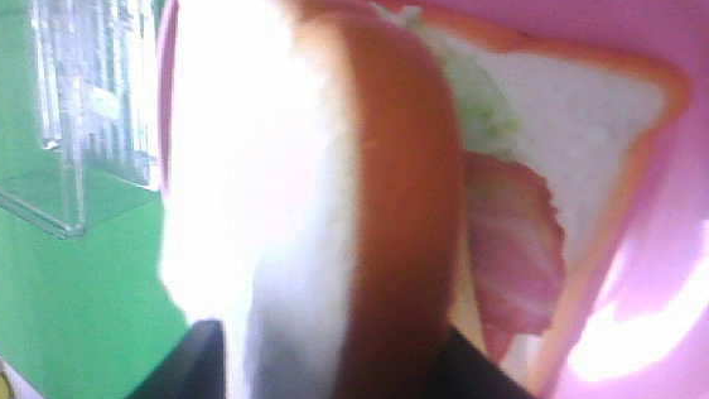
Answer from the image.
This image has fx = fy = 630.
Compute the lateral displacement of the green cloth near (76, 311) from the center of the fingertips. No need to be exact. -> Left by 0.14 m
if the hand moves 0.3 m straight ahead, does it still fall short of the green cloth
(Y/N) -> N
